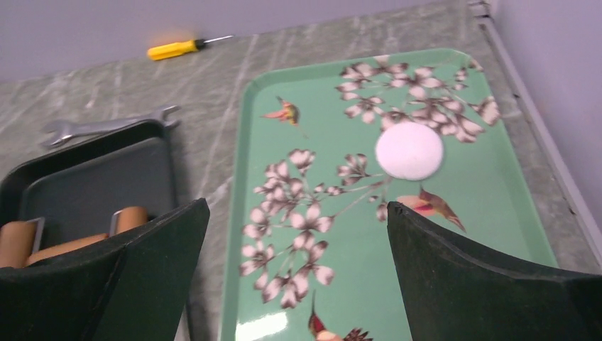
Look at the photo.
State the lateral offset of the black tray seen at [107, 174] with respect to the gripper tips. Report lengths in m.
0.267 meters left
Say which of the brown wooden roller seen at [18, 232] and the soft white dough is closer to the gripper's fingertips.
the soft white dough
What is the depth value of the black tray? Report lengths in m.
0.418 meters
